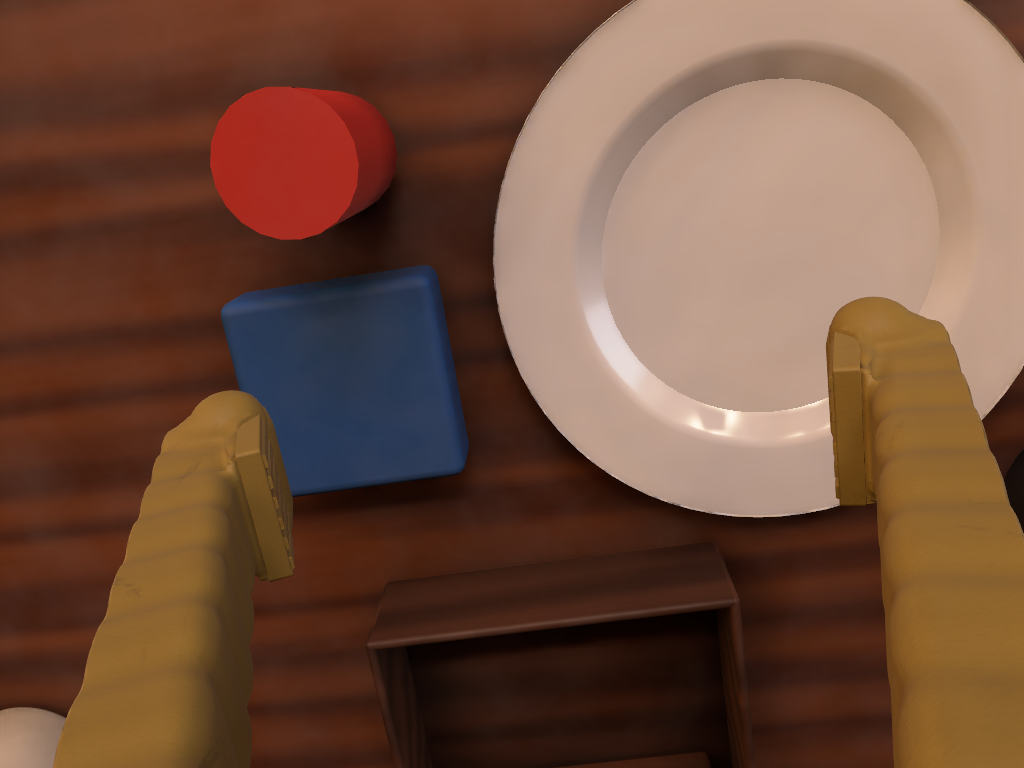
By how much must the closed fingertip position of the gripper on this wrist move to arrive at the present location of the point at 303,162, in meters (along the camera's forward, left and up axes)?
(0.097, 0.088, 0.091)

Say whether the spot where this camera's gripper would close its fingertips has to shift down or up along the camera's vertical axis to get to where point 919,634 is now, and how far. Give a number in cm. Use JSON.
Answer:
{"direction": "down", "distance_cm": 2.0}

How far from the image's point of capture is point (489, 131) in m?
0.411

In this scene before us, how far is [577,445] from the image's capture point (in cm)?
43.6

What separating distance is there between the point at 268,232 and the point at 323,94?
58 mm

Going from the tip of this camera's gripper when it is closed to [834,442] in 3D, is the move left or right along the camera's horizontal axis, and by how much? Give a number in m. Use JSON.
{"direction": "right", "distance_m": 0.060}

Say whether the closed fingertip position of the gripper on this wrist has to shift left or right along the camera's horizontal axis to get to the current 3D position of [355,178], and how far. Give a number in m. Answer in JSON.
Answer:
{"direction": "left", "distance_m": 0.068}

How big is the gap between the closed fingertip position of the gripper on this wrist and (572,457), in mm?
227

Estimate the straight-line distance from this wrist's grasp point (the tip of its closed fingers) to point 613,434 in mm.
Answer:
207

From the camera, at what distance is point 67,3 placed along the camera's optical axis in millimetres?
401

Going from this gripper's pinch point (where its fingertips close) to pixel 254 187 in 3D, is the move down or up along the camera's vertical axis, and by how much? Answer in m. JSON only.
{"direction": "up", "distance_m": 0.083}

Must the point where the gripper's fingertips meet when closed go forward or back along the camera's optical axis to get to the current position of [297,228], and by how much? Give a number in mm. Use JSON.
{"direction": "forward", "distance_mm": 104}

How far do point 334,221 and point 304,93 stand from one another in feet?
0.154

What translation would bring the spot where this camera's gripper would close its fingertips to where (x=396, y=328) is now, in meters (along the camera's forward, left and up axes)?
(0.171, 0.063, 0.034)

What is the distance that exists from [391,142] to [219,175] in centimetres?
9.6

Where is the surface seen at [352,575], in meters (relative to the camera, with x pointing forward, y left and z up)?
(0.482, 0.087, -0.104)

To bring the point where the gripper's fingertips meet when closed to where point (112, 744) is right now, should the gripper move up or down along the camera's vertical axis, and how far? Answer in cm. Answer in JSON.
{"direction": "down", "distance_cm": 3.5}

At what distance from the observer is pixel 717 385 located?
438mm

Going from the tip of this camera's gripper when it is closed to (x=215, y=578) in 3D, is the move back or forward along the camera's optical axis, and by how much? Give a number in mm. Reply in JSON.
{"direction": "back", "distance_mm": 85}

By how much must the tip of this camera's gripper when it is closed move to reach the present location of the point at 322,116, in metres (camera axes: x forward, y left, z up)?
(0.091, 0.079, 0.107)
